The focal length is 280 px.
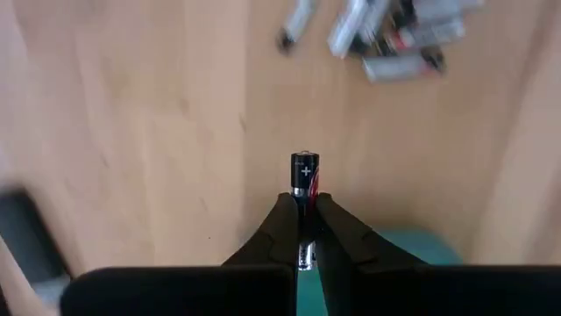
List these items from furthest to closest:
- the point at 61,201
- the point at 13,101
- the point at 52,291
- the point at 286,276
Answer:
the point at 52,291 > the point at 61,201 > the point at 13,101 > the point at 286,276

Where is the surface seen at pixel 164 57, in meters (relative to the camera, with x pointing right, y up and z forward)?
(-0.093, 0.081, 0.220)

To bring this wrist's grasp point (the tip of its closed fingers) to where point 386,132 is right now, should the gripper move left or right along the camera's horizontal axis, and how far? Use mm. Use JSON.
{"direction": "right", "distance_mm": 67}

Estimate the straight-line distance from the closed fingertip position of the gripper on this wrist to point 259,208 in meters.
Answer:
0.15

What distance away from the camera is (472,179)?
8.39 inches

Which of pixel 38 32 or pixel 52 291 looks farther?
pixel 52 291

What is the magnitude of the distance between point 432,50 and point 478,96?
47 millimetres

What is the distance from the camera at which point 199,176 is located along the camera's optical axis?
25.0 cm

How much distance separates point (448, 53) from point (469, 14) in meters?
0.03

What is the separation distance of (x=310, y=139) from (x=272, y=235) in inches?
6.22

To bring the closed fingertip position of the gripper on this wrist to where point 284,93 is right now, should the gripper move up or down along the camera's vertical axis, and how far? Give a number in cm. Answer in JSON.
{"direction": "up", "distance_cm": 7.0}

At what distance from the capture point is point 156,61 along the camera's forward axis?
22.2 cm

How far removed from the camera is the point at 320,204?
0.315 feet

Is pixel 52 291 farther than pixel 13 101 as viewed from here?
Yes

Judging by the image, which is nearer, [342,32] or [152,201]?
[342,32]

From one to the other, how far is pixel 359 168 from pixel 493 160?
0.10 m

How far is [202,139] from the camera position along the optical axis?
238 millimetres

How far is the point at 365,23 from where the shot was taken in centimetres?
18.1

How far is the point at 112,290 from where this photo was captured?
0.04 meters

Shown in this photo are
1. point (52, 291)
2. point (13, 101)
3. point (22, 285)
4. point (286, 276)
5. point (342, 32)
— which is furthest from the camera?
point (22, 285)

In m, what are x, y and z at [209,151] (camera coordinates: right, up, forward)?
(-0.063, 0.008, 0.241)

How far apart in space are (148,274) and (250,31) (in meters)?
0.20

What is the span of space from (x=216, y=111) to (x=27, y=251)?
258 millimetres

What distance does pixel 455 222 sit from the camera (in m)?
0.23

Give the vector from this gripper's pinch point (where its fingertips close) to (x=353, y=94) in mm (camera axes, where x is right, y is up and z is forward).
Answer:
(41, 68, 98)

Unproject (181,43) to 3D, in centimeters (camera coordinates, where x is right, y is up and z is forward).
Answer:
(-7.8, 8.9, 21.4)

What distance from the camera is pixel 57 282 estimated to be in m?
0.31
